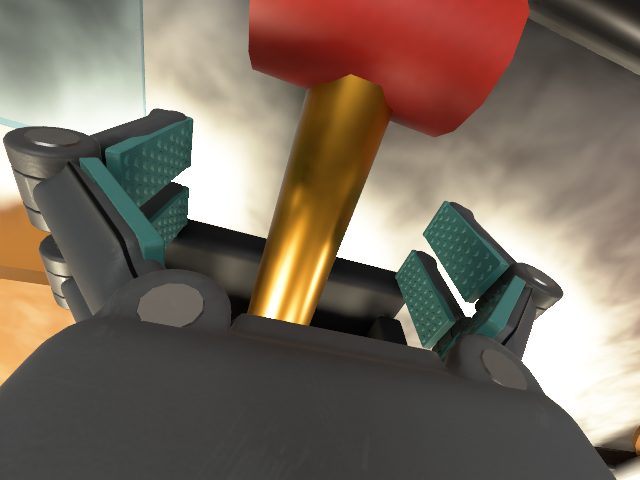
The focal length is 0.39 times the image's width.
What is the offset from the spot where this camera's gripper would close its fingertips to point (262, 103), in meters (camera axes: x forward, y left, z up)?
(0.063, 0.038, 0.083)

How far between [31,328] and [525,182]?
1.369 ft

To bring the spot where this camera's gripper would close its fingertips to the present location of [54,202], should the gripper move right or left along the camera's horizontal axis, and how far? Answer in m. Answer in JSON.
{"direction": "left", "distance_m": 0.050}

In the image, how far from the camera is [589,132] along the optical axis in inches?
8.09

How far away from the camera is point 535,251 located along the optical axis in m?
0.27

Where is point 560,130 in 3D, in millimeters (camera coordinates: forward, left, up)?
(204, -183, 83)

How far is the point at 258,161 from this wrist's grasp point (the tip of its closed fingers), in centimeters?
10.9

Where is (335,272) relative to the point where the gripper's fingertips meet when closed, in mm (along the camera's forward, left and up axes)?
(12, -11, -31)

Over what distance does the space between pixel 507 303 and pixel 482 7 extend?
0.08m

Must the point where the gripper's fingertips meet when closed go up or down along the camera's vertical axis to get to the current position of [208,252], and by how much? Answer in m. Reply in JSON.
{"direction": "down", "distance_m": 0.020}

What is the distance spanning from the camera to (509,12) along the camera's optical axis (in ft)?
0.23

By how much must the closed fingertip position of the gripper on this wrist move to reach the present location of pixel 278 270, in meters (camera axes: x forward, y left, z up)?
(-0.019, 0.014, -0.026)

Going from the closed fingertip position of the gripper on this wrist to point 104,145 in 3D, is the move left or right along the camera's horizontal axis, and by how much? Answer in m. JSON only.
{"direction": "left", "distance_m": 0.053}

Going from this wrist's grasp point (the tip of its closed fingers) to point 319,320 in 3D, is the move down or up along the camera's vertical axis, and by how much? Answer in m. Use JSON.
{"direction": "down", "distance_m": 0.061}

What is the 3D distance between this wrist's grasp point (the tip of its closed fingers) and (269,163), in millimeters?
106

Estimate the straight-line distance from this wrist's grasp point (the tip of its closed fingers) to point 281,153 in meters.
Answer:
0.10

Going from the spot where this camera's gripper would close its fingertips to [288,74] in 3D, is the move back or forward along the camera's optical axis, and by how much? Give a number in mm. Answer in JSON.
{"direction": "back", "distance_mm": 43}

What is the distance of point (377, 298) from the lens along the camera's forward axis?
148mm

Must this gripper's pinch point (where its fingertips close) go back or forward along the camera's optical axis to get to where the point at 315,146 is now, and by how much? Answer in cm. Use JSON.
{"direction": "back", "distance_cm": 3.9}

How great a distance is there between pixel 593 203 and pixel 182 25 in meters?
0.35
